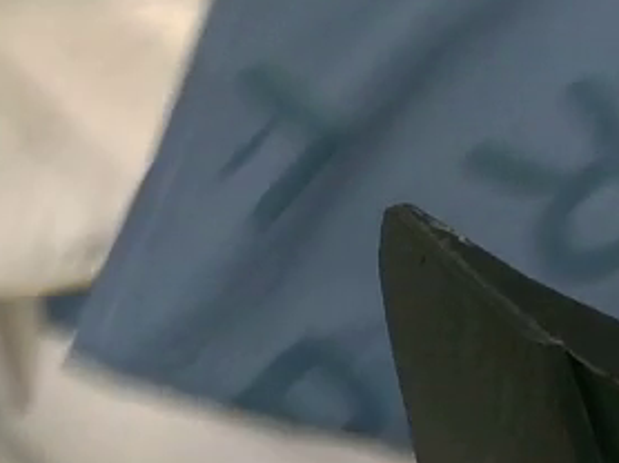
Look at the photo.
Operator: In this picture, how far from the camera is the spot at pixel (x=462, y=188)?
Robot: about 291 millimetres
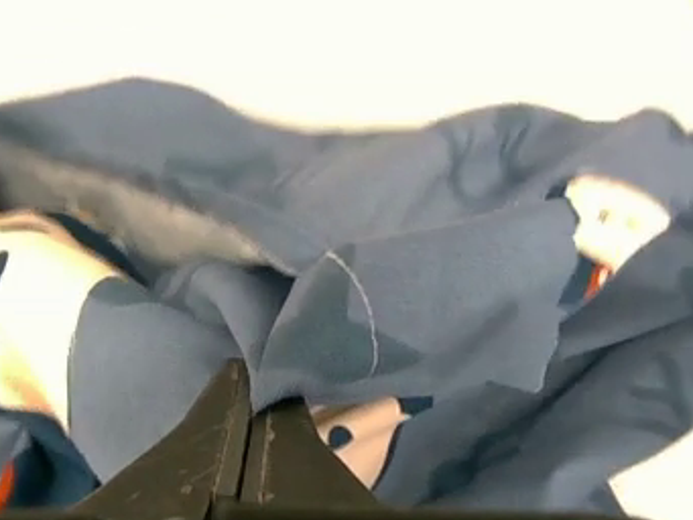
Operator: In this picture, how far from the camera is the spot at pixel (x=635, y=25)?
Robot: about 583 millimetres
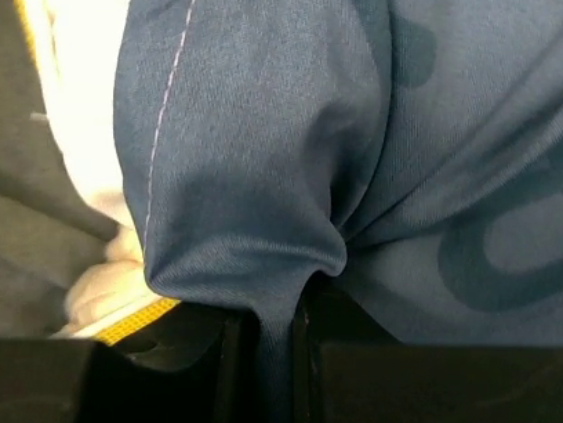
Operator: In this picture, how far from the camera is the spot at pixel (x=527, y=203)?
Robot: about 159 millimetres
